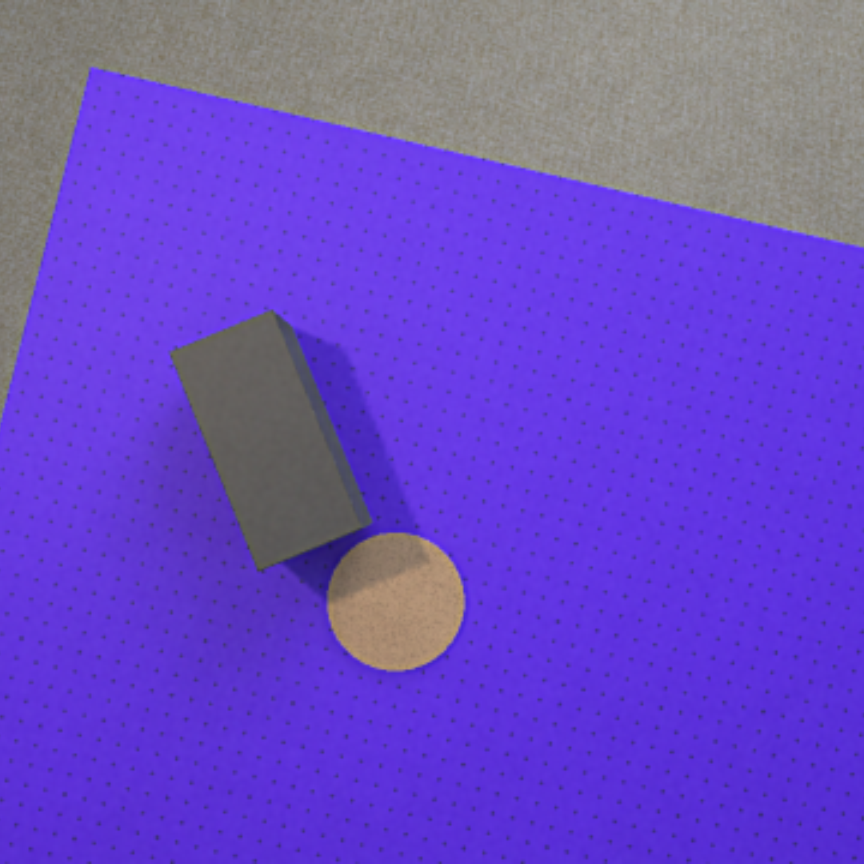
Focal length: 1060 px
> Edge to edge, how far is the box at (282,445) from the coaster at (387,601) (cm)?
0.9 cm.
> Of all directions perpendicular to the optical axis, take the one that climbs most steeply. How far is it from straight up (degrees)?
87 deg.
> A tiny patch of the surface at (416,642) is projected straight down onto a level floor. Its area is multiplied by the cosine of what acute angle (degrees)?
0 deg.
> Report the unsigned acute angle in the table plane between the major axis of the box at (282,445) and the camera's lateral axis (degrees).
67 deg.
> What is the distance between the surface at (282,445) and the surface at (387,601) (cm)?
14.2 cm.
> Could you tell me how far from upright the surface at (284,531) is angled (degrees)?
90 deg.
